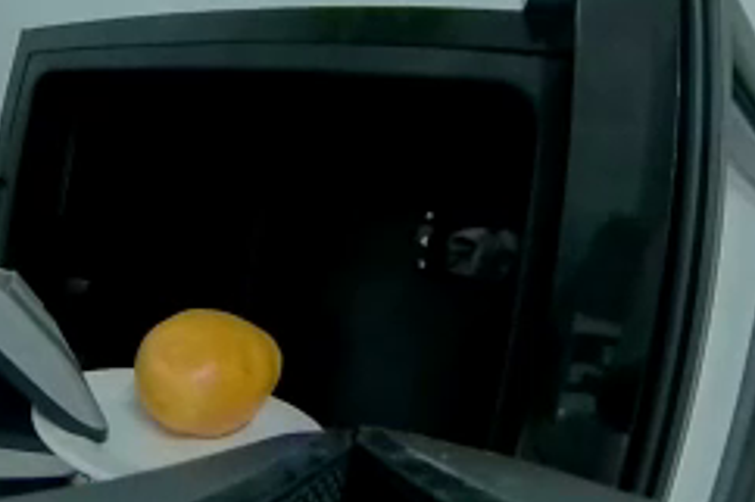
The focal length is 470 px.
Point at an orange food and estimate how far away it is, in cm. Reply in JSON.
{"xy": [210, 369], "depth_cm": 21.1}
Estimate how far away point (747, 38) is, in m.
0.135
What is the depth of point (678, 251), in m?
0.113
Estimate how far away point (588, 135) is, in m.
0.134
